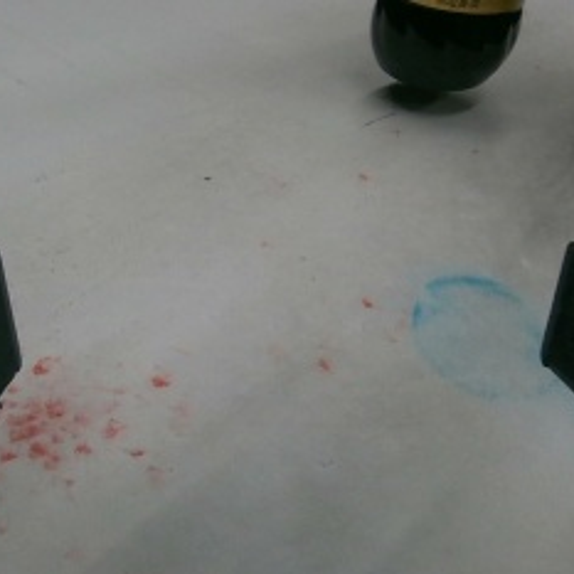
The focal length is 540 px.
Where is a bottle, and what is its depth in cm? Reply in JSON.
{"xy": [444, 40], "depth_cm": 23.5}
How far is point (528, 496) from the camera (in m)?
0.13
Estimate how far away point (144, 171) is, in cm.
21.3
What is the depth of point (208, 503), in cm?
12.4
